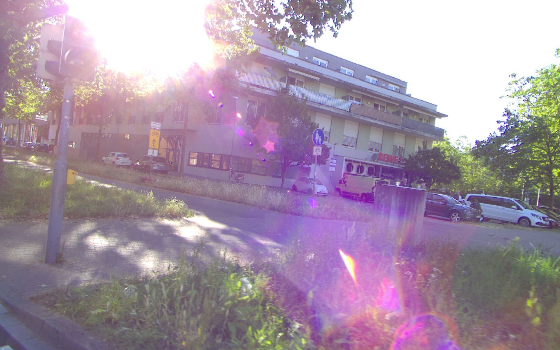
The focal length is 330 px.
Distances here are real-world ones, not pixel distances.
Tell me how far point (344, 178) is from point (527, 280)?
1072 inches

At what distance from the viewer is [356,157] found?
36.8 metres

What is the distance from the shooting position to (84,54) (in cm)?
423

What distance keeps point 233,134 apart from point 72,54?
2565 centimetres

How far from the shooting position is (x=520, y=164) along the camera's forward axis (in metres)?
27.1

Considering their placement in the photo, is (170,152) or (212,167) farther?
(170,152)

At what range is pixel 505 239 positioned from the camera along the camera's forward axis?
12900 mm

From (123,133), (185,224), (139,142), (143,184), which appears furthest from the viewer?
(123,133)

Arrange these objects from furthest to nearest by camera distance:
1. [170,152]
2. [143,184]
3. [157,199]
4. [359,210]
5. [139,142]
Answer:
[139,142], [170,152], [143,184], [359,210], [157,199]

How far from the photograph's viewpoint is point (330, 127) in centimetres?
3496

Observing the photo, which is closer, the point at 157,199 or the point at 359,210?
the point at 157,199

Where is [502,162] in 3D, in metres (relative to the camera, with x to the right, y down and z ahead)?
(19.23, -1.07, 28.99)

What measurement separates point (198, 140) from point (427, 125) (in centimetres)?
2651

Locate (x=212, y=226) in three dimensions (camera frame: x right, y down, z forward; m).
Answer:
(-1.60, 1.18, 7.89)

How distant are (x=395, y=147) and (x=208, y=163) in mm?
22501

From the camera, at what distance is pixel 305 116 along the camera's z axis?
27.2m

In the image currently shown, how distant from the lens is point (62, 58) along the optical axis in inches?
158

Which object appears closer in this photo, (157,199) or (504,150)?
(157,199)

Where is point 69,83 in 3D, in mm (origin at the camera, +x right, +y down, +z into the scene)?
(-2760, -1156, 4356)

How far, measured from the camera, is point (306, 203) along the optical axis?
1365 cm

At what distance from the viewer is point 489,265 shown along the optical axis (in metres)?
5.25

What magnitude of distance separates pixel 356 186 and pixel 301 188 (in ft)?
17.2

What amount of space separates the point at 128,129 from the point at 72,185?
42841 mm
